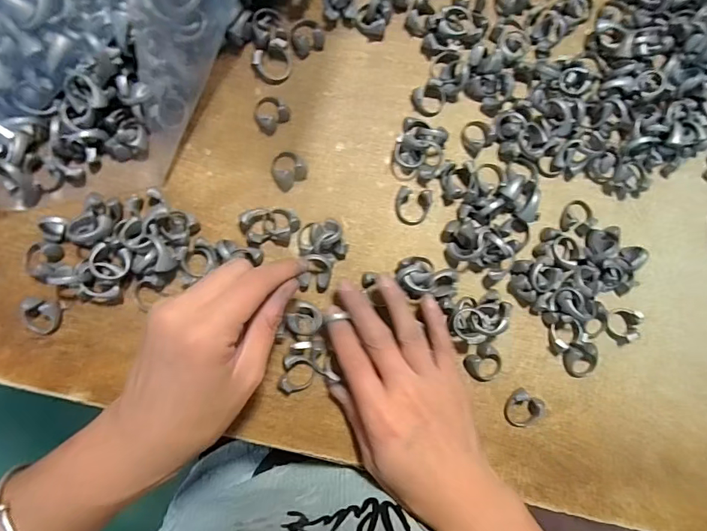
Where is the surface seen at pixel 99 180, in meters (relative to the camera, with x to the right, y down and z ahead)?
(-0.167, -0.056, 0.304)

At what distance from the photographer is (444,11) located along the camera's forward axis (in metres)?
0.31

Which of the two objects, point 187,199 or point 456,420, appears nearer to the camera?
point 456,420

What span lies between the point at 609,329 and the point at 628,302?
2.8 centimetres

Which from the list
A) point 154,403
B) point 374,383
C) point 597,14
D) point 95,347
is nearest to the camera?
point 154,403

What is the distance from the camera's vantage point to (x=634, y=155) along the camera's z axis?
0.32 meters

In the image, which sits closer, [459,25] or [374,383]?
[374,383]

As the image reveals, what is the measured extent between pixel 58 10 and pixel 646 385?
0.46 meters

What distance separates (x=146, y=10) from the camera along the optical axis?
0.28 m

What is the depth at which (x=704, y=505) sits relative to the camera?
313mm

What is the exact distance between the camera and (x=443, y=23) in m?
0.31

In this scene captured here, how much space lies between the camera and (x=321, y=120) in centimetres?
31.6

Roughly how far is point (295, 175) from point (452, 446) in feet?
0.67

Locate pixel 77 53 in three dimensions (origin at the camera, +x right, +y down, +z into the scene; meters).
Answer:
(-0.168, -0.129, 0.284)

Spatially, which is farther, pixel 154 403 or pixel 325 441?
pixel 325 441

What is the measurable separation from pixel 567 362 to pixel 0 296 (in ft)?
1.25

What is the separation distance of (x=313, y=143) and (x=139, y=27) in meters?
0.12

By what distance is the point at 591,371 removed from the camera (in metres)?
0.31

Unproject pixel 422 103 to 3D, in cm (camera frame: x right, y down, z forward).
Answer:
(5.0, -11.6, 31.8)

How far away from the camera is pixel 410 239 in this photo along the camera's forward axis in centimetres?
31.4

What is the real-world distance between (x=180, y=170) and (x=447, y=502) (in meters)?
0.27

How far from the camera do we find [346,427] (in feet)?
0.98

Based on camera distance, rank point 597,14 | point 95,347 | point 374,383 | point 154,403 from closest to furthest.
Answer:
point 154,403, point 374,383, point 95,347, point 597,14
